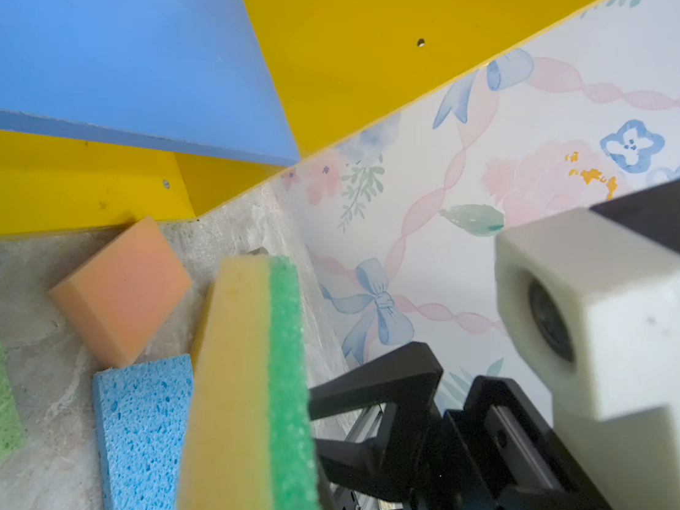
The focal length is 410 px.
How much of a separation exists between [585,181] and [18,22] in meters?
0.671

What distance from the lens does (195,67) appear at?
0.252 metres

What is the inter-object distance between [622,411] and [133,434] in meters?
0.279

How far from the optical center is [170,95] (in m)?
0.217

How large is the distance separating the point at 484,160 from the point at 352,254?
0.251 metres

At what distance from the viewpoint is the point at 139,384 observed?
11.10 inches

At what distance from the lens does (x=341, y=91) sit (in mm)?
361

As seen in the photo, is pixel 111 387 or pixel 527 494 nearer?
pixel 527 494

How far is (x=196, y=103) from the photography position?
0.781 ft

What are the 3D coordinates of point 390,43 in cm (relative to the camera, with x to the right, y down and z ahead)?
(4.0, -16.4, 34.4)

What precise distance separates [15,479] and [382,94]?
356 millimetres

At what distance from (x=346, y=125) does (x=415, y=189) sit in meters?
0.362

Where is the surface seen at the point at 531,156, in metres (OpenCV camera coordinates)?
(0.269, -0.137, 0.650)

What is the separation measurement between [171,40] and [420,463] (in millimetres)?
251

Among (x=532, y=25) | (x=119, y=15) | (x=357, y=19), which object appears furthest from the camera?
(x=357, y=19)

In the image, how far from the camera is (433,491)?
7.03 inches

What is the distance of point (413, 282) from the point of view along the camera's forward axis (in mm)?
722

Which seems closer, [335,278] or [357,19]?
[357,19]

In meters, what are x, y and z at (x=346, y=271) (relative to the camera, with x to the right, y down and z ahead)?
(0.004, 0.026, 0.757)

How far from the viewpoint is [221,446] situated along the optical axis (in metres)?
0.066

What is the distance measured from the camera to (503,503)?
0.442 feet

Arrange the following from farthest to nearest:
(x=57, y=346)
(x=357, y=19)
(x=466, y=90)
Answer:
1. (x=466, y=90)
2. (x=357, y=19)
3. (x=57, y=346)
